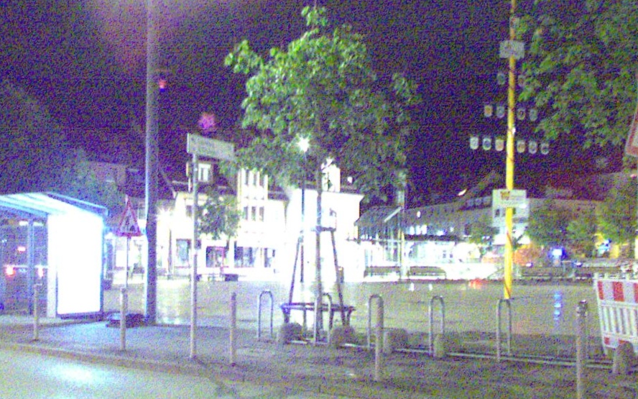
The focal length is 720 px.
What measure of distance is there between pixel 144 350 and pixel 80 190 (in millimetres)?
20166

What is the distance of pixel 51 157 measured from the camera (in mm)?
33638

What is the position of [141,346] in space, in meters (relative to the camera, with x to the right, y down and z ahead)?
(-2.73, 2.23, 10.76)

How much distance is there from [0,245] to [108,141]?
37.7 m

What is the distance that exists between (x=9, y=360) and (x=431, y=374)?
18.7 ft

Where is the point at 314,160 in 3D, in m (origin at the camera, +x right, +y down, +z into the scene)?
(-0.12, -0.67, 13.39)

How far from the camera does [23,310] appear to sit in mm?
16988

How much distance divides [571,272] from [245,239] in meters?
23.5

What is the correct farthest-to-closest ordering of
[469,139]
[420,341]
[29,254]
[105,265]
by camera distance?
[469,139]
[29,254]
[105,265]
[420,341]

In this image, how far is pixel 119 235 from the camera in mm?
13232

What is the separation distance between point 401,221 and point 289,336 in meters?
39.0

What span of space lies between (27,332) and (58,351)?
274 centimetres

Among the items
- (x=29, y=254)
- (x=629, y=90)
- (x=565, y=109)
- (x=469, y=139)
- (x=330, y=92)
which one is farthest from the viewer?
(x=469, y=139)

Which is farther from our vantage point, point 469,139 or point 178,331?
point 469,139

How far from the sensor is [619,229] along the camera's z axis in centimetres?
7613

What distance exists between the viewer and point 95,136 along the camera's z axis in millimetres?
52264

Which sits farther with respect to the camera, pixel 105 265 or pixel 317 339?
pixel 105 265

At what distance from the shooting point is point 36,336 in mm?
10955

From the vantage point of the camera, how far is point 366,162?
40.8 ft

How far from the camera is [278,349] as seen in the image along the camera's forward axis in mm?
10768

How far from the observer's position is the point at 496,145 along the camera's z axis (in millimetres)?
24798

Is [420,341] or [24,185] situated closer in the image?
[420,341]

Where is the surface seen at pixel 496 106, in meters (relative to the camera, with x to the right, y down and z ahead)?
(5.46, -2.85, 24.95)
